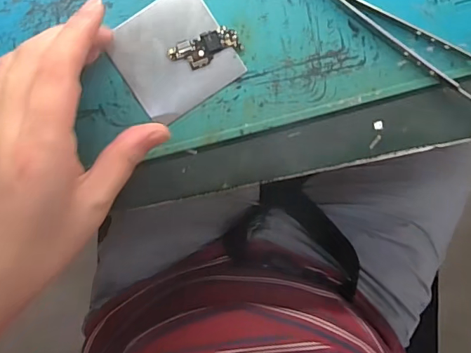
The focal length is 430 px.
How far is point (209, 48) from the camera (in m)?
0.265
